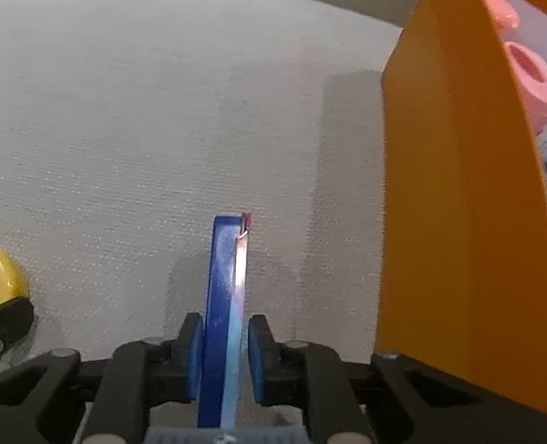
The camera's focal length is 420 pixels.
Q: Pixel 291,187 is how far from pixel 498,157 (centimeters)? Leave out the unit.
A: 11.9
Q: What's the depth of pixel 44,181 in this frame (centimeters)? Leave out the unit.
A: 20.4
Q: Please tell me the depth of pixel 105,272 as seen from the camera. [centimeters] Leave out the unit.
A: 19.0
